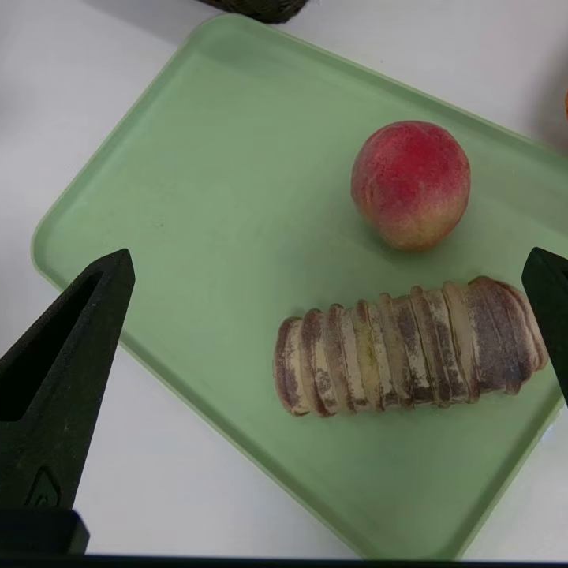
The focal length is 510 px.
Would turning the camera left swing it toward or away from the peach?
Away from
Would cropping away the right half of the photo leave the peach in it?
No
